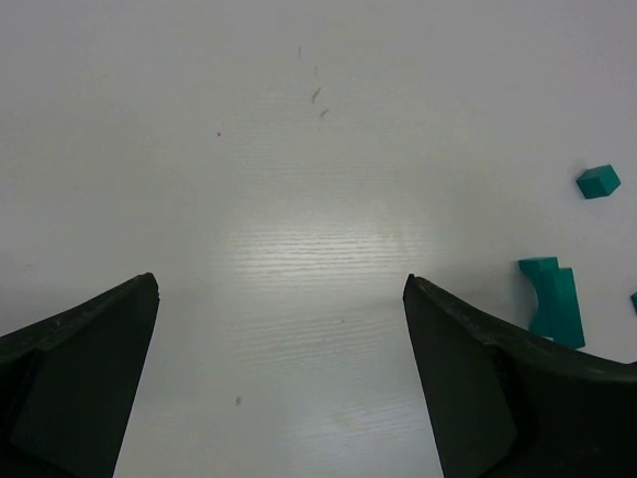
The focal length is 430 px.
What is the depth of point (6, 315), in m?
0.289
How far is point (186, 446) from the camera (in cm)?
31.8
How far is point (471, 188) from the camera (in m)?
0.420
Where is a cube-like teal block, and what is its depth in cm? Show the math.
Location: (600, 181)
Edges: (592, 168), (605, 196)
Apparent size = sqrt((605 - 592)^2 + (196 - 168)^2) = 31 px
Real size ≈ 3.2 cm
Depth = focal length * real size / apparent size = 430 * 3.2 / 31 = 44.4 cm
